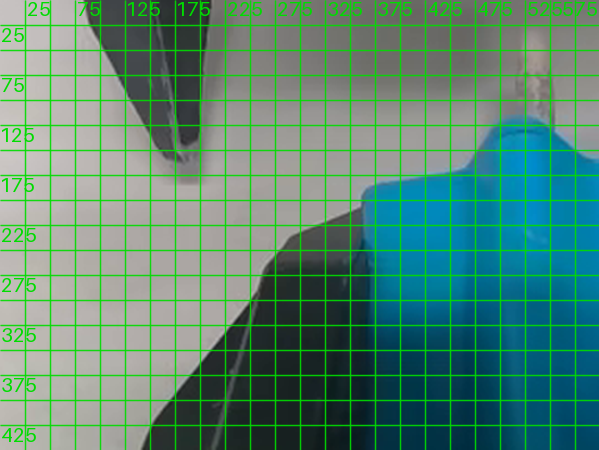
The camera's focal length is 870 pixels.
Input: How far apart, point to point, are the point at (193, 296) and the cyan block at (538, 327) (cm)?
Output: 5.0
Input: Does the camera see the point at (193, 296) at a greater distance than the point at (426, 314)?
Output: yes
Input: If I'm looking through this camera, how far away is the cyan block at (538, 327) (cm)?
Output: 7.1
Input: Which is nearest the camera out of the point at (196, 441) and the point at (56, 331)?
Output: point at (196, 441)
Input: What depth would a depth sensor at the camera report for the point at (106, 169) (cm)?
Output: 11.8
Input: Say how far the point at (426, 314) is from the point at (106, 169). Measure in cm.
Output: 5.6
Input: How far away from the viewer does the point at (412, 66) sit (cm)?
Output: 11.5
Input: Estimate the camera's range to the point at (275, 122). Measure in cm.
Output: 11.6
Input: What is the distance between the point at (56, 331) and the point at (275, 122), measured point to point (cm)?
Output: 3.7
